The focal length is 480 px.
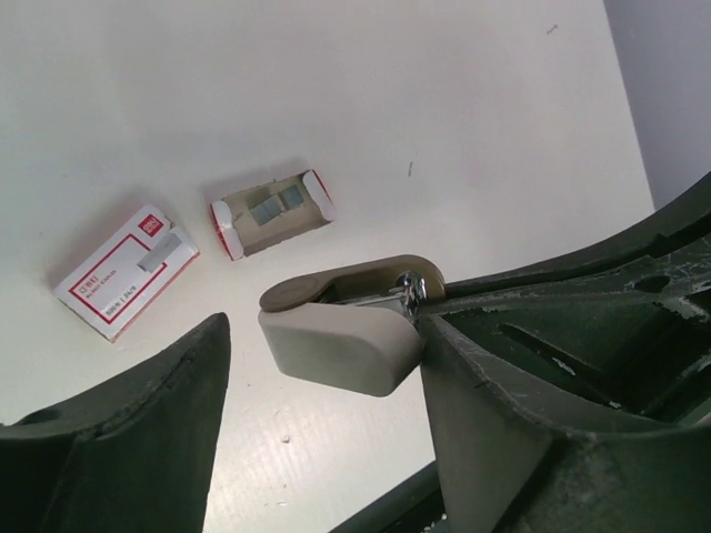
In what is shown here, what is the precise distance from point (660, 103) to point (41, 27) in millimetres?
633

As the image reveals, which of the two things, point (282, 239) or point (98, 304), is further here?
point (282, 239)

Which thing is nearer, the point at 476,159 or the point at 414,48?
the point at 414,48

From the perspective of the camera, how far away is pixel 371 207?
1.156 ft

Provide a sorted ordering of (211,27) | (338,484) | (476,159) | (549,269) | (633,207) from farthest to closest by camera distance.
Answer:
(633,207) → (476,159) → (338,484) → (211,27) → (549,269)

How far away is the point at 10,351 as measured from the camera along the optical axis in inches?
8.84

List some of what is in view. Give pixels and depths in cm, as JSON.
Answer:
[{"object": "box", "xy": [126, 269], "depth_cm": 24.2}, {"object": "stapler", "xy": [344, 344], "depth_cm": 14.1}]

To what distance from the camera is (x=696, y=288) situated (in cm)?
14.2

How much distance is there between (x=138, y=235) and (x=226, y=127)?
0.09 m

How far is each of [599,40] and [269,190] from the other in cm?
45.2

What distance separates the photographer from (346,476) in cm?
32.1

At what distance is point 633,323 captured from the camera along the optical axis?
0.16 m

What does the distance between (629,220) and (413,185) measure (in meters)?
0.31

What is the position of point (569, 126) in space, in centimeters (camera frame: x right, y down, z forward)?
(21.7, -14.3, 49.9)

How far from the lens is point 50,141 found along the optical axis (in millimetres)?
242

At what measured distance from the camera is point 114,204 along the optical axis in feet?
0.84

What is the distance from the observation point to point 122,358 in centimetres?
25.2

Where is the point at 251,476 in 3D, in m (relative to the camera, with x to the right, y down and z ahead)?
(-0.063, 0.128, 0.286)
